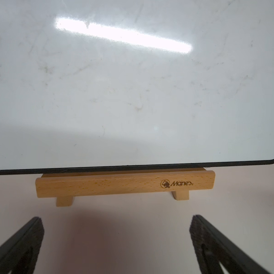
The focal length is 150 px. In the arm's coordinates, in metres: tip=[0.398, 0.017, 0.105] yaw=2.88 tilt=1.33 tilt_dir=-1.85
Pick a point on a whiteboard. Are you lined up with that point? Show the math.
Whiteboard: at (112, 83)
Going straight down, the gripper lands at: (112, 263)
Error right in the picture ~ -0.006 m
Error up in the picture ~ 0.108 m
Picture right, in the arm's axes = (cos(yaw), sin(yaw)) = (cos(2.88), sin(2.88)) = (-0.966, 0.259)
Picture up, in the arm's axes = (-sin(yaw), cos(yaw)) = (-0.259, -0.966)
Move = error right * picture right + error up * picture up = -0.006 * (-0.966, 0.259) + 0.108 * (-0.259, -0.966) = (-0.022, -0.106) m
Goal = tip + move = (0.398, 0.017) + (-0.022, -0.106) = (0.376, -0.089) m
Distance to move = sqrt((-0.022)**2 + (-0.106)**2) = 0.108 m
Lined up (within 0.02 m)? 0.108 >= 0.02, so no
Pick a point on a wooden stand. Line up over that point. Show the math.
Wooden stand: at (125, 183)
Going straight down, the gripper lands at: (112, 263)
Error right in the picture ~ 0.011 m
Error up in the picture ~ 0.054 m
Picture right, in the arm's axes = (cos(yaw), sin(yaw)) = (cos(2.88), sin(2.88)) = (-0.966, 0.259)
Picture up, in the arm's axes = (-sin(yaw), cos(yaw)) = (-0.259, -0.966)
Move = error right * picture right + error up * picture up = 0.011 * (-0.966, 0.259) + 0.054 * (-0.259, -0.966) = (-0.025, -0.049) m
Goal = tip + move = (0.398, 0.017) + (-0.025, -0.049) = (0.373, -0.032) m
Distance to move = sqrt((-0.025)**2 + (-0.049)**2) = 0.055 m
Lined up before the move (within 0.02 m)? 0.055 >= 0.02, so no
